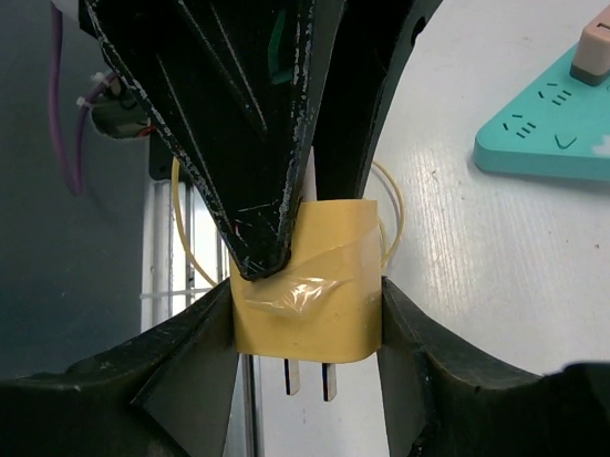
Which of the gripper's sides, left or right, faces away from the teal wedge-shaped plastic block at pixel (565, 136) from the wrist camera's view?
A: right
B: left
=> B
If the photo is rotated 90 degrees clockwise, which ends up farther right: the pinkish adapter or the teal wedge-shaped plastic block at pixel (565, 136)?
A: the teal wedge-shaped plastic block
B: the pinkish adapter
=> B
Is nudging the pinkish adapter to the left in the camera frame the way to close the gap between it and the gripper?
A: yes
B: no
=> A
